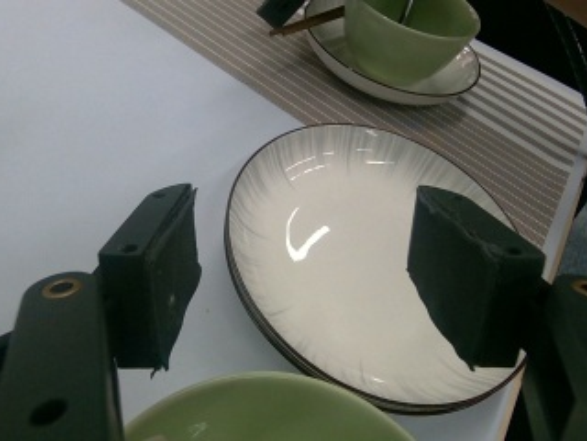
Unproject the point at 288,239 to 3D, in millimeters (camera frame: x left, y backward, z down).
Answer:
(3, -240, 12)

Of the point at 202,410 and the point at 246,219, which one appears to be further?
the point at 246,219

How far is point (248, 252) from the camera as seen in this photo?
217 mm

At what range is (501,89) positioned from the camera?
0.440 m

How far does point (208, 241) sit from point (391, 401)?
0.438 feet

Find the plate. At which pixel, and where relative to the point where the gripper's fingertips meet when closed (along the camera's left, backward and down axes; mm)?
(349, 267), offset (-28, -130, 26)

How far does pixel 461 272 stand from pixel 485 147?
323mm

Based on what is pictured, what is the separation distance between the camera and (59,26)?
0.332 meters

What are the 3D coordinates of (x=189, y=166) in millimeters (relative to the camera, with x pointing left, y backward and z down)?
(72, -274, -38)

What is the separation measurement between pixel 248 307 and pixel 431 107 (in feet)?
0.967

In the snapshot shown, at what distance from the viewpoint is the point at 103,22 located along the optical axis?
0.350 meters

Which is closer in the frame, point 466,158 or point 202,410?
point 202,410

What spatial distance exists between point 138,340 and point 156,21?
1.231 ft

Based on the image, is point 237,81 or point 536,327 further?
point 237,81

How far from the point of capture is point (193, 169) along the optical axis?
27.2 cm

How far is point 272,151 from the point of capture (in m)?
0.247

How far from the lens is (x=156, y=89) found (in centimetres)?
31.4

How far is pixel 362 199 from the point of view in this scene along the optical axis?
0.902ft
